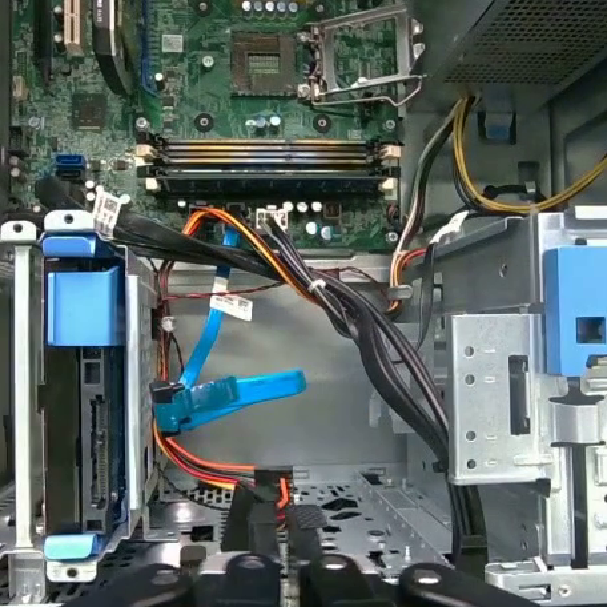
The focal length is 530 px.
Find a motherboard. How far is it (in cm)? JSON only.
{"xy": [175, 109], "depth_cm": 33.1}
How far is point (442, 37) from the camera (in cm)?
28.7
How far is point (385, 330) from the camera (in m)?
0.259
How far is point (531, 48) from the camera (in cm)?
27.3
